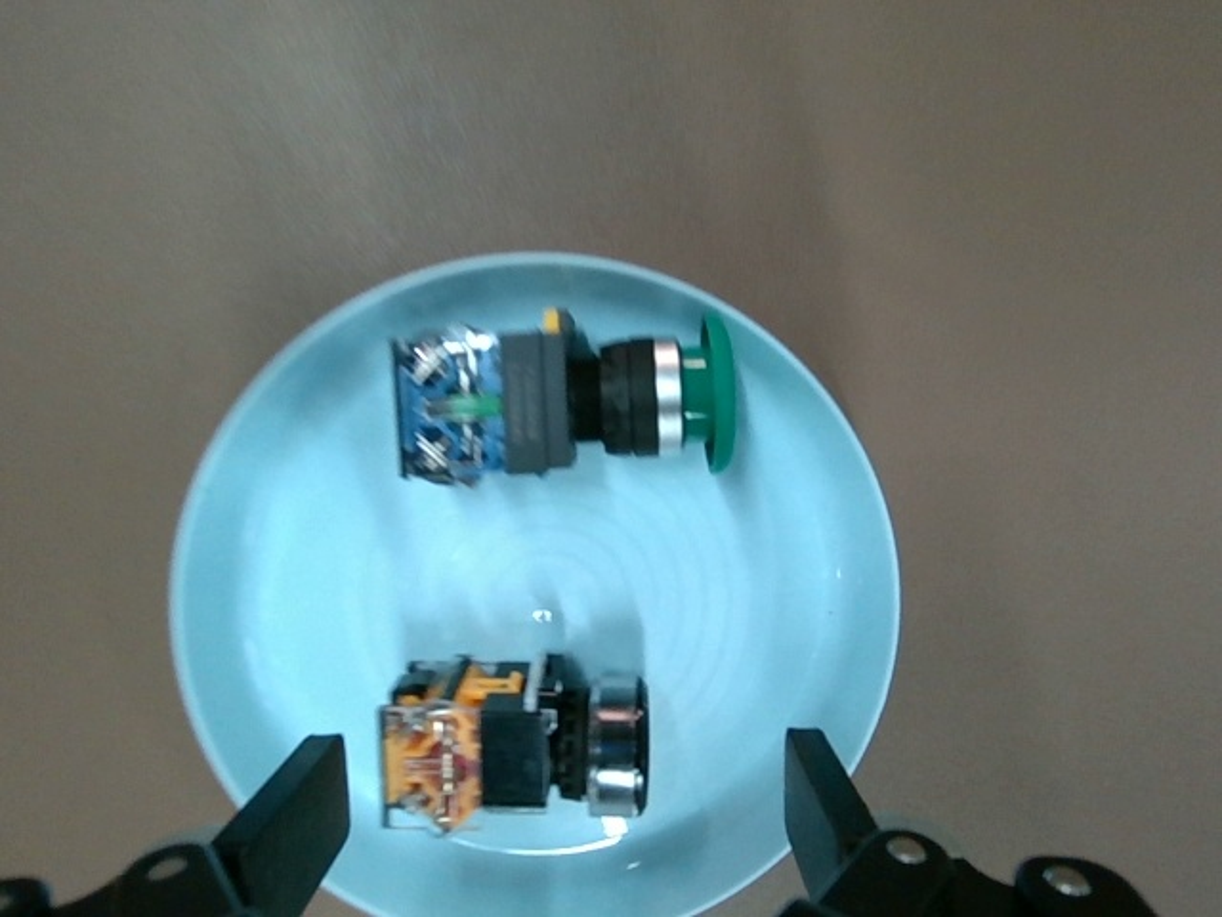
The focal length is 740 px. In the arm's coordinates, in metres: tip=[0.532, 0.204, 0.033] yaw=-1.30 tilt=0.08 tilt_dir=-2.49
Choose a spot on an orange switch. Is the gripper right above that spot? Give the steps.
Orange switch: pixel (508, 746)
Going straight down, the gripper lands at: (574, 687)
Error right in the picture ≈ -0.015 m
Error up in the picture ≈ -0.009 m
Picture right, in the arm's axes = (cos(yaw), sin(yaw)) = (cos(-1.30), sin(-1.30)) = (0.267, -0.964)
Picture up, in the arm's axes = (-sin(yaw), cos(yaw)) = (0.964, 0.267)
Move = error right × picture right + error up × picture up = -0.015 × (0.267, -0.964) + (-0.009) × (0.964, 0.267) = (-0.013, 0.012) m
New position = tip + move = (0.532, 0.204) + (-0.013, 0.012) = (0.519, 0.216) m
Length of the move = √((-0.013)² + 0.012²) = 0.018 m
Lined up (within 0.02 m)? 0.018 < 0.02, so yes
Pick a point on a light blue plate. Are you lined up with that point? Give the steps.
Light blue plate: pixel (766, 593)
Going straight down, the gripper lands at: (574, 687)
Error right in the picture ≈ 0.055 m
Error up in the picture ≈ 0.018 m
Picture right, in the arm's axes = (cos(yaw), sin(yaw)) = (cos(-1.30), sin(-1.30)) = (0.267, -0.964)
Picture up, in the arm's axes = (-sin(yaw), cos(yaw)) = (0.964, 0.267)
Move = error right × picture right + error up × picture up = 0.055 × (0.267, -0.964) + 0.018 × (0.964, 0.267) = (0.032, -0.048) m
New position = tip + move = (0.532, 0.204) + (0.032, -0.048) = (0.564, 0.156) m
Length of the move = √(0.032² + (-0.048)²) = 0.058 m
Lined up (within 0.02 m)? 0.058 ≥ 0.02, so no
